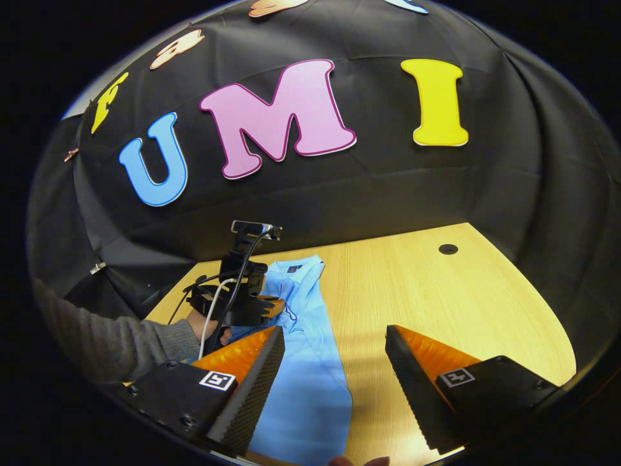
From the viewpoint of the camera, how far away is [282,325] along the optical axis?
36.8 centimetres

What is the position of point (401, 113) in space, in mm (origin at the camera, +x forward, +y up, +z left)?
(389, 334, -211)

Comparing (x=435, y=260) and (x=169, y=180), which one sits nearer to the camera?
(x=435, y=260)

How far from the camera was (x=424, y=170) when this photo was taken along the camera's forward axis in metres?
0.471

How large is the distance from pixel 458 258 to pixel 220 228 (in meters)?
0.702

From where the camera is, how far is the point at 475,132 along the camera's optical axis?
366 millimetres

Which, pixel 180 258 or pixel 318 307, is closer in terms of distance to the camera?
pixel 318 307

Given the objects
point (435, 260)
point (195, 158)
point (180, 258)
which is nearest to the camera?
point (435, 260)

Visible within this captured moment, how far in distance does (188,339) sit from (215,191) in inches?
17.95

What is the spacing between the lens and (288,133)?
1.473 feet

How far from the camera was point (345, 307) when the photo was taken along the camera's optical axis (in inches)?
14.81

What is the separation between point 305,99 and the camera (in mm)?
397

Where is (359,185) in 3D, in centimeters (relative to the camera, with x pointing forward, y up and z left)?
(52.4, 14.4, -12.9)

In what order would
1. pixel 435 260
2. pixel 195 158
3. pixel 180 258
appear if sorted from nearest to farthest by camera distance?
pixel 435 260 < pixel 195 158 < pixel 180 258

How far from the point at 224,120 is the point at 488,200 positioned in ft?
2.710

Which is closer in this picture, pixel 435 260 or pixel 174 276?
pixel 435 260

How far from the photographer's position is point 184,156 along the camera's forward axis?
0.481 m

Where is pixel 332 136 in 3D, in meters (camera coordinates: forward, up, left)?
(0.449, 0.264, -0.047)

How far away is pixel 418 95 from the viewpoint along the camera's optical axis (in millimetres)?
347

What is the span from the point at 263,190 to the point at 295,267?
27.2 cm

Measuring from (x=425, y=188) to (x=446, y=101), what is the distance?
0.972ft

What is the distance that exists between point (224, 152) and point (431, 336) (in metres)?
0.640

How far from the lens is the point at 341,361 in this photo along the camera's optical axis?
0.858 feet
